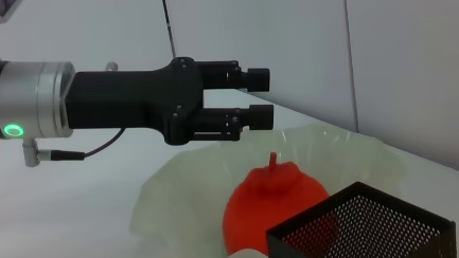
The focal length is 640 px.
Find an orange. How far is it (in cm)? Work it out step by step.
Pixel: (267, 205)
Edges: (226, 244), (302, 171)
Size in pixels = √((302 − 226)² + (244 − 171)²) = 105 px
Actual size ≈ 8.0 cm
Depth = focal length × actual size / size in pixels = 640 × 8.0 / 105 = 48.8 cm
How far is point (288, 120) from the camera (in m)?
0.785
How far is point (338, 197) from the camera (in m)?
0.375
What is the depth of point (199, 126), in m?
0.449
